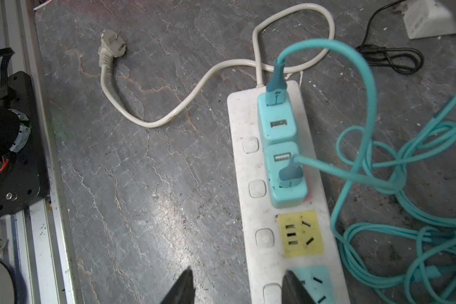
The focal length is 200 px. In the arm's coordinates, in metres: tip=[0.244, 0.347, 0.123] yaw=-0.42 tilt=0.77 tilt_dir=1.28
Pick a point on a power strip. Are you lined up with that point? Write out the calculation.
Power strip: at (288, 236)
Spot straight below the gripper: (247, 256)
Gap right in the image ≈ 0.036 m
Gap up in the image ≈ 0.016 m
Image right, in the arm's axes = (cos(yaw), sin(yaw)) = (cos(-0.42), sin(-0.42)) = (0.913, -0.408)
Image up, in the arm's axes = (-sin(yaw), cos(yaw)) = (0.408, 0.913)
Move = gap right × image right + gap up × image up = 0.036 × (0.913, -0.408) + 0.016 × (0.408, 0.913) = (0.039, 0.000) m
Goal = tip + move = (0.244, 0.347) + (0.039, 0.000) = (0.283, 0.347) m
Length of the move = √(0.039² + 0.000²) = 0.039 m
Lined up (within 0.02 m)? 0.039 ≥ 0.02, so no
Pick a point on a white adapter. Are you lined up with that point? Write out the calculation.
White adapter: at (435, 16)
Spot straight below the gripper: (247, 256)
Gap right in the image ≈ 0.204 m
Gap up in the image ≈ 0.223 m
Image right, in the arm's axes = (cos(yaw), sin(yaw)) = (cos(-0.42), sin(-0.42)) = (0.913, -0.408)
Image up, in the arm's axes = (-sin(yaw), cos(yaw)) = (0.408, 0.913)
Move = gap right × image right + gap up × image up = 0.204 × (0.913, -0.408) + 0.223 × (0.408, 0.913) = (0.277, 0.120) m
Goal = tip + move = (0.244, 0.347) + (0.277, 0.120) = (0.521, 0.467) m
Length of the move = √(0.277² + 0.120²) = 0.302 m
Lined up (within 0.02 m)? 0.302 ≥ 0.02, so no
